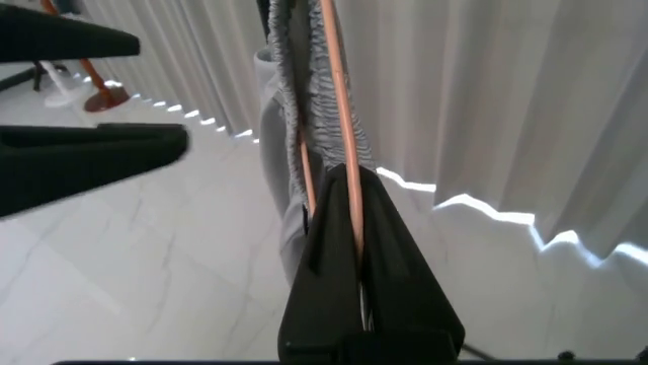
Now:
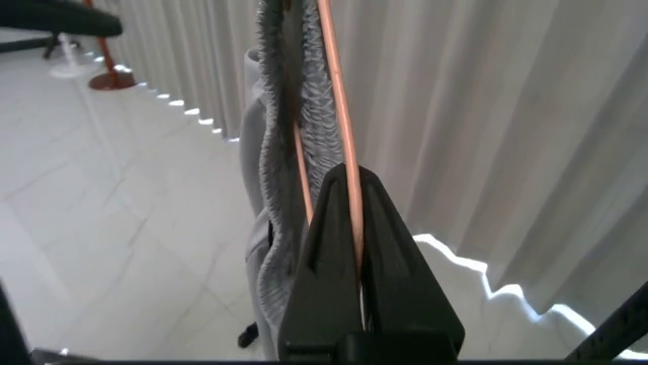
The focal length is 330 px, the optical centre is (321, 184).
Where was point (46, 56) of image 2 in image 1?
[36, 88]
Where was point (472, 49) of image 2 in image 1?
out of view
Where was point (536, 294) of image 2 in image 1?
[594, 239]
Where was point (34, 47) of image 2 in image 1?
[23, 81]
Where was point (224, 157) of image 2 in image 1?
[235, 156]
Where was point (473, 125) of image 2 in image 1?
[498, 71]
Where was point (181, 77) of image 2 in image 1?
[172, 81]
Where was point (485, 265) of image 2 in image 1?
[532, 216]
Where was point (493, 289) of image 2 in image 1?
[545, 240]
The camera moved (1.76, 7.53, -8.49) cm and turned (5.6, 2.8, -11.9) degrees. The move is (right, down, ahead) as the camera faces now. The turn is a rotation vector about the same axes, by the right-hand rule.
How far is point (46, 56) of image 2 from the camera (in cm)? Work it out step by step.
In image 1: (36, 88)
Lens distortion: small
Corrected for the turn = (36, 88) rotated by (-5.6, -2.8, 11.9) degrees = (40, 60)
Parallax in x = 40 − 46 = -6 px, too small to triangulate
Estimated depth ≈ 340.2 cm
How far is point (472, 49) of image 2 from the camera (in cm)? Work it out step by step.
In image 1: out of view, so can't triangulate
Estimated depth ≈ 105.3 cm
